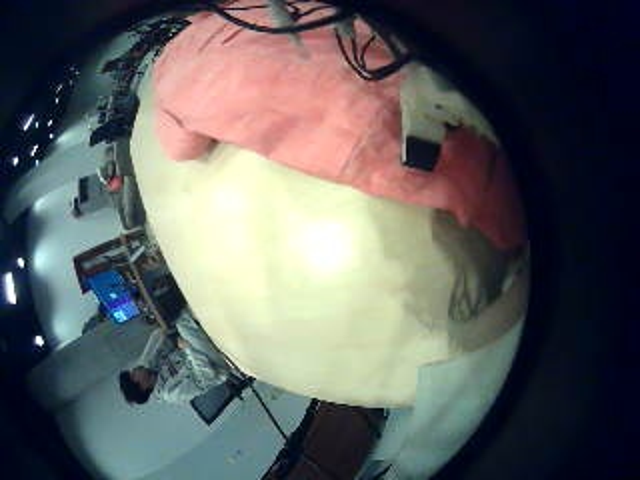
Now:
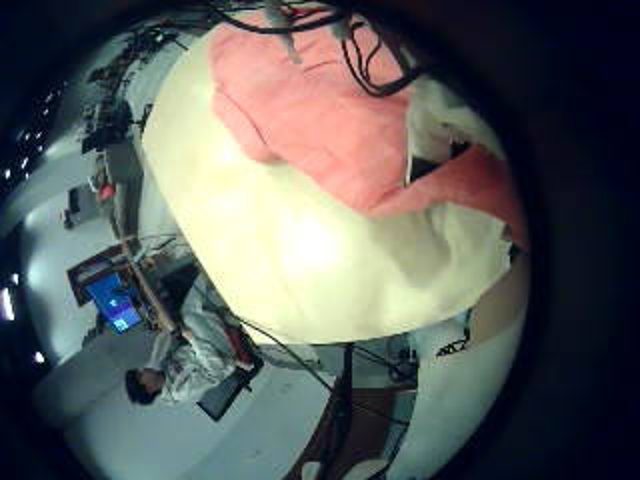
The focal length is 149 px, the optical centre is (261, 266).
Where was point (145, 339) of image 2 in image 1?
[142, 331]
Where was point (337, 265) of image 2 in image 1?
[302, 341]
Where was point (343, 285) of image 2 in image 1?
[309, 360]
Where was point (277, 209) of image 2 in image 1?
[234, 260]
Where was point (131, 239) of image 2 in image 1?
[136, 230]
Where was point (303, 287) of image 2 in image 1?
[267, 346]
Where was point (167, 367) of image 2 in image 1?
[161, 367]
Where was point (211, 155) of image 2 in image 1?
[173, 177]
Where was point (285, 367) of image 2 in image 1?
hidden
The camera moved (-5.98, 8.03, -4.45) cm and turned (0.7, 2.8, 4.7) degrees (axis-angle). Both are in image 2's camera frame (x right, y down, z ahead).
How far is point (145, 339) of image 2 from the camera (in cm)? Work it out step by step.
In image 1: (142, 331)
Lens distortion: too large to triangulate
Estimated depth ≈ 164.2 cm
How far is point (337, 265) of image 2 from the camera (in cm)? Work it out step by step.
In image 1: (302, 341)
Lens distortion: too large to triangulate
Estimated depth ≈ 19.1 cm
